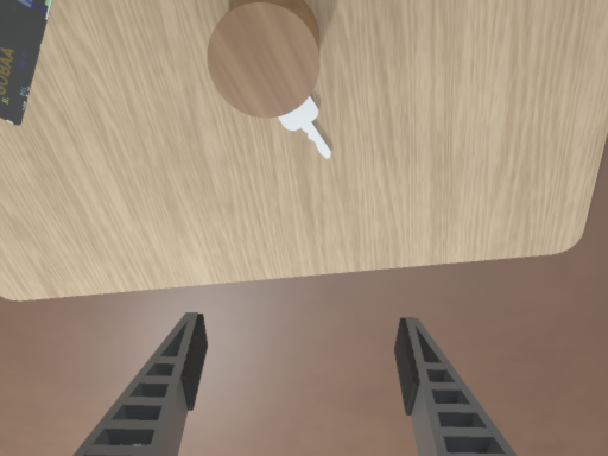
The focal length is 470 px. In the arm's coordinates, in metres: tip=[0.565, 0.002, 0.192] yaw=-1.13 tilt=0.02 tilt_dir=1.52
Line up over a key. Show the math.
Key: pixel (306, 124)
Where the gripper would land: (311, 132)
Offset right in the picture: about -0.003 m
Offset up in the picture: about 0.006 m
Picture right, in the arm's axes = (cos(yaw), sin(yaw)) = (cos(-1.13), sin(-1.13)) = (0.427, -0.904)
Picture up, in the arm's axes = (-sin(yaw), cos(yaw)) = (0.904, 0.427)
Move = offset right * picture right + offset up * picture up = -0.003 * (0.427, -0.904) + 0.006 * (0.904, 0.427) = (0.004, 0.005) m
Goal = tip + move = (0.565, 0.002) + (0.004, 0.005) = (0.569, 0.007) m
Distance to move = sqrt(0.004^2 + 0.005^2) = 0.006 m
Lined up before moving (within 0.02 m)? 0.006 < 0.02, so yes
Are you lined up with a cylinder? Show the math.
Cylinder: pixel (265, 56)
Where the gripper would land: (311, 132)
Offset right in the picture: about -0.021 m
Offset up in the picture: about 0.055 m
Picture right, in the arm's axes = (cos(yaw), sin(yaw)) = (cos(-1.13), sin(-1.13)) = (0.427, -0.904)
Picture up, in the arm's axes = (-sin(yaw), cos(yaw)) = (0.904, 0.427)
Move = offset right * picture right + offset up * picture up = -0.021 * (0.427, -0.904) + 0.055 * (0.904, 0.427) = (0.041, 0.042) m
Goal = tip + move = (0.565, 0.002) + (0.041, 0.042) = (0.606, 0.044) m
Distance to move = sqrt(0.041^2 + 0.042^2) = 0.059 m
Lined up (within 0.02 m)? 0.059 >= 0.02, so no
